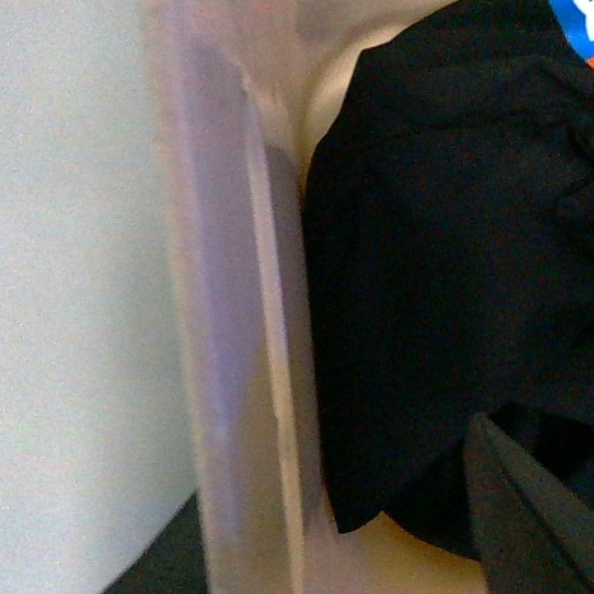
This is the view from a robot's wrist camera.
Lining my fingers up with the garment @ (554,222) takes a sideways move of 3.1 inches to the right.
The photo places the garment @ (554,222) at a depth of 8.7 inches.
